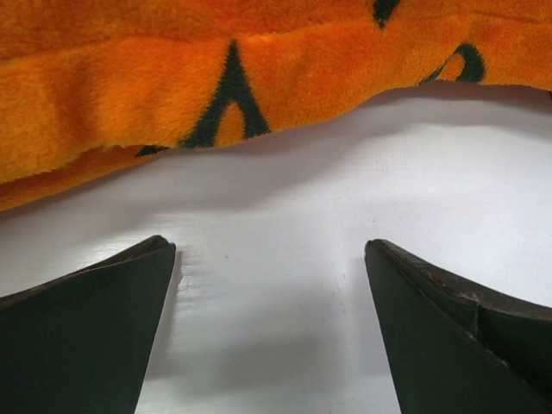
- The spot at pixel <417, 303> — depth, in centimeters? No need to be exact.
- 10 cm
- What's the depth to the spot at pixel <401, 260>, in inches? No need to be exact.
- 5 in
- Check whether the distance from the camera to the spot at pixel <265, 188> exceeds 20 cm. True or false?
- False
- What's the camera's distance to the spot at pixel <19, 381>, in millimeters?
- 63 mm
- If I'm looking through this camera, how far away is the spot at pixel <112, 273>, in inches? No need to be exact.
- 4 in
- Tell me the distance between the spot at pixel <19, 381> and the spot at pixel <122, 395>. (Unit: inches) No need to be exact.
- 2 in
